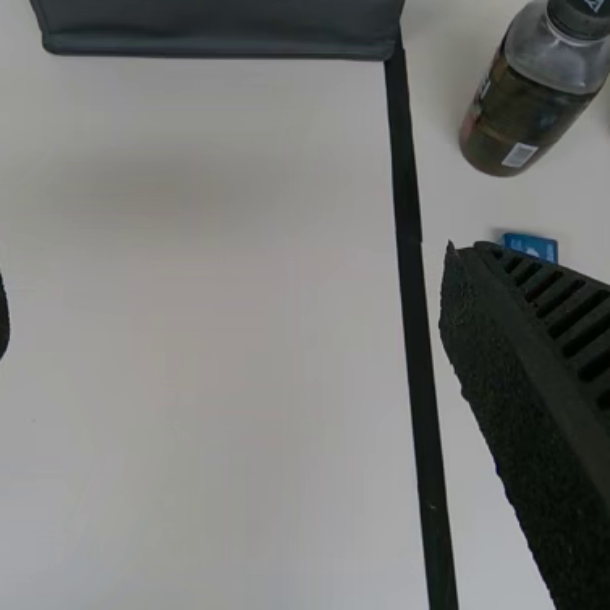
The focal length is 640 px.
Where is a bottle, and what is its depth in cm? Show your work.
Pixel: (554, 59)
Opposite edges: (498, 49), (594, 96)
Size in pixels = sqrt((594 - 498)^2 + (96 - 49)^2) = 107 px
Physical size ≈ 6.6 cm
Depth = focal length * physical size / size in pixels = 640 * 6.6 / 107 = 39.5 cm
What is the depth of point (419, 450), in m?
0.411
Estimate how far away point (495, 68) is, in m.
0.417
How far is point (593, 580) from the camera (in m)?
0.064
